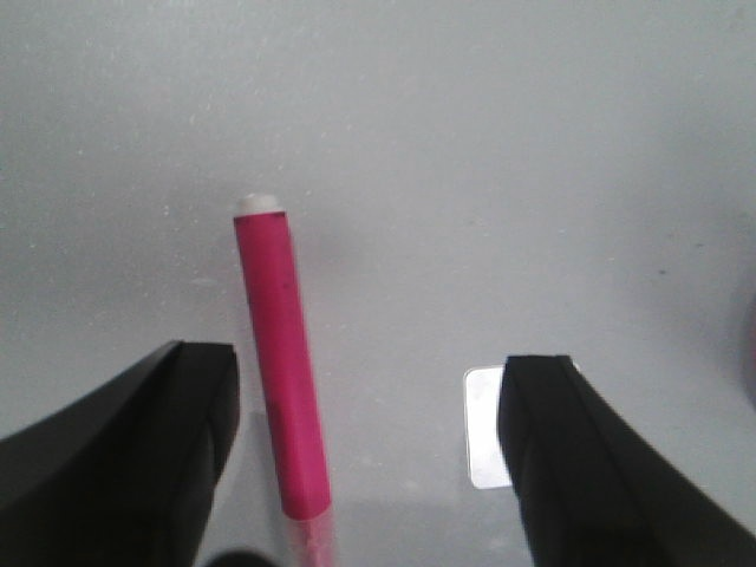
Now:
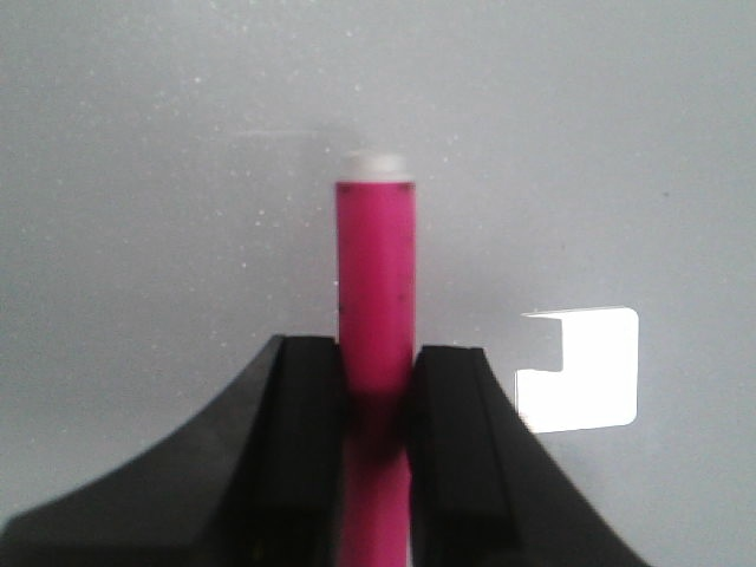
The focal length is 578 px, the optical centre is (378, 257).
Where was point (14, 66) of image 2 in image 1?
[54, 131]
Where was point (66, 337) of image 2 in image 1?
[79, 316]
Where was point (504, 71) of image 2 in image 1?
[383, 140]
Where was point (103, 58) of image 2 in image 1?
[115, 127]
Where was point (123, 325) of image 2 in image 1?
[120, 307]
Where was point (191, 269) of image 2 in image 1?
[170, 269]
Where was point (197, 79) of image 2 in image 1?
[179, 142]
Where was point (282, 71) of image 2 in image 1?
[236, 137]
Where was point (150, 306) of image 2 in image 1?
[140, 294]
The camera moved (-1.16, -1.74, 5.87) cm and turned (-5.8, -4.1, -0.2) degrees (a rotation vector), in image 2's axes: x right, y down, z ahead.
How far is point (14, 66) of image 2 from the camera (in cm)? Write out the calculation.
Same point in image 1: (54, 131)
Lens distortion: small
With the camera's turn undone = (54, 131) rotated by (5.8, 4.1, 0.2) degrees = (99, 73)
Disparity in x = 99 - 14 = 85 px
Pixels from centre = 99 - 378 = -279 px
Depth = (focal length * move right - pixels from centre * move ahead) / disparity = (578 * (-1.16) - (-279) * 5.87) / 85 = (-670.48 - (-1637.73)) / 85 = 967.25 / 85 = 11.4 cm
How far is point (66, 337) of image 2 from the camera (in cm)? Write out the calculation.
Same point in image 1: (79, 316)
Lens distortion: small
With the camera's turn undone = (79, 316) rotated by (5.8, 4.1, 0.2) degrees = (131, 255)
Disparity in y = 255 - 337 = -82 px
Pixels from centre = 255 - 257 = -2 px
Depth = (focal length * move down - pixels from centre * move ahead) / disparity = (578 * (-1.74) - (-2) * 5.87) / (-82) = (-1005.72 - (-11.74)) / (-82) = -993.98 / (-82) = 12.1 cm
